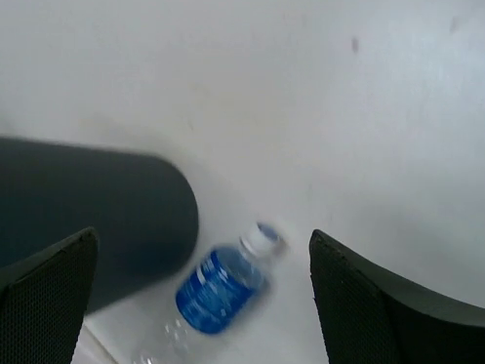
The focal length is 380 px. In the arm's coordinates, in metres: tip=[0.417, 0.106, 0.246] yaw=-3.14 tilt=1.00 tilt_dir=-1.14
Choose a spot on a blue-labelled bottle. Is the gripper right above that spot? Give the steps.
Blue-labelled bottle: pixel (214, 292)
Where the gripper would land: (350, 211)
Gap right in the picture ≈ -0.108 m
Gap up in the picture ≈ -0.077 m
Picture right, in the arm's axes = (cos(yaw), sin(yaw)) = (cos(-3.14), sin(-3.14)) = (-1.000, -0.002)
Picture up, in the arm's axes = (-sin(yaw), cos(yaw)) = (0.002, -1.000)
Move = gap right × picture right + gap up × picture up = -0.108 × (-1.000, -0.002) + (-0.077) × (0.002, -1.000) = (0.108, 0.077) m
Target = tip + move = (0.417, 0.106) + (0.108, 0.077) = (0.525, 0.183) m
Length of the move = √(0.108² + 0.077²) = 0.133 m
Lined up (within 0.02 m)? 0.133 ≥ 0.02, so no
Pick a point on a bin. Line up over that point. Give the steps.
Bin: pixel (52, 189)
Where the gripper would land: (350, 211)
Gap right in the picture ≈ -0.170 m
Gap up in the picture ≈ 0.016 m
Picture right, in the arm's axes = (cos(yaw), sin(yaw)) = (cos(-3.14), sin(-3.14)) = (-1.000, -0.002)
Picture up, in the arm's axes = (-sin(yaw), cos(yaw)) = (0.002, -1.000)
Move = gap right × picture right + gap up × picture up = -0.170 × (-1.000, -0.002) + 0.016 × (0.002, -1.000) = (0.170, -0.016) m
Target = tip + move = (0.417, 0.106) + (0.170, -0.016) = (0.587, 0.090) m
Length of the move = √(0.170² + (-0.016)²) = 0.171 m
Lined up already (within 0.02 m)? 0.171 ≥ 0.02, so no
